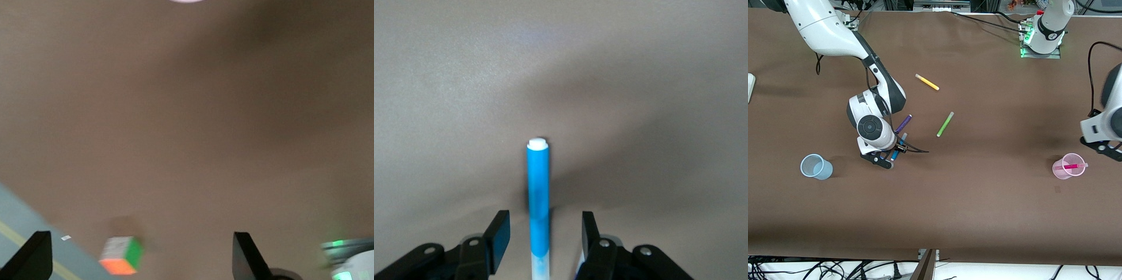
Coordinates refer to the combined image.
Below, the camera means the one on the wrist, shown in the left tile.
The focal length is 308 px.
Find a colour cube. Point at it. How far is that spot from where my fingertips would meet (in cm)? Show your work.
Where the fingertips would meet: at (143, 238), depth ≈ 16.4 cm
Colour cube: at (122, 255), depth ≈ 65.3 cm
Ahead = object depth − fingertip depth = 65.3 − 16.4 = 48.9 cm
Right of the fingertips ≈ -7.7 cm
Down from the fingertips ≈ 22.2 cm
Total distance = √(ahead² + right² + down²) = √(48.9² + (-7.7)² + 22.2²) = 54.3 cm
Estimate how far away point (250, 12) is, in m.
0.342
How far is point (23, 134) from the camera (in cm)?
55.3
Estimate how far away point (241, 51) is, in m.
0.371
